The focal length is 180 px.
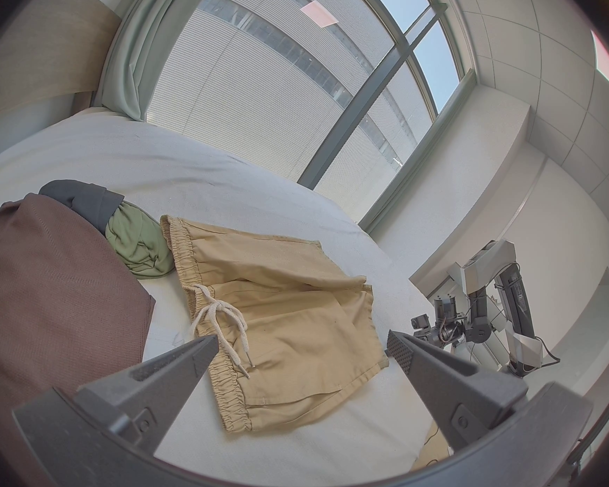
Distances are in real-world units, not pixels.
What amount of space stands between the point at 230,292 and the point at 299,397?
172 millimetres

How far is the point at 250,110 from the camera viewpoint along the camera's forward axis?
39.23 inches

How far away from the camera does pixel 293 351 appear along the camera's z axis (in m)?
0.257

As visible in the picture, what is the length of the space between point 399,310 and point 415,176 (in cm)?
189.1

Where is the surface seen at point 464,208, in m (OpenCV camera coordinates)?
(1.700, -0.376, 1.518)

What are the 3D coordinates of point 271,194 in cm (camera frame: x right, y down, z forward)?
(-14.9, -22.0, 79.0)

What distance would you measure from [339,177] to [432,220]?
45.09 inches

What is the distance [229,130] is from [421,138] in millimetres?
2131

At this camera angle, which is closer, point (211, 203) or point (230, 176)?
point (211, 203)

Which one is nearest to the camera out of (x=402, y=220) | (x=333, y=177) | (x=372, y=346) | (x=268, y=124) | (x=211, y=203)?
(x=372, y=346)

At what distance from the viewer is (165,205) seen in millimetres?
321

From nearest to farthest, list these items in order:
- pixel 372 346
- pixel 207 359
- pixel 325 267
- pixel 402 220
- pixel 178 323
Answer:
1. pixel 207 359
2. pixel 178 323
3. pixel 372 346
4. pixel 325 267
5. pixel 402 220

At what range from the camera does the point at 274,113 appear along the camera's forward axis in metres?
1.089

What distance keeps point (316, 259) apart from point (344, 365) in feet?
1.003

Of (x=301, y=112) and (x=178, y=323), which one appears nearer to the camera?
(x=178, y=323)

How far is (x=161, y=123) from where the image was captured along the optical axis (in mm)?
745

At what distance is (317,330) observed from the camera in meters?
0.310

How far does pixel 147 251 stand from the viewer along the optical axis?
0.205 metres

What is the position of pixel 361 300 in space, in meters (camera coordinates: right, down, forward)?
(0.148, 0.148, 0.449)

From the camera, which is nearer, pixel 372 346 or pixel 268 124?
pixel 372 346

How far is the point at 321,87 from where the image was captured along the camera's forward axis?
1.087 meters

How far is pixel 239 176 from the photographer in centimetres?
74.2

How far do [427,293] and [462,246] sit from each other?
797 millimetres
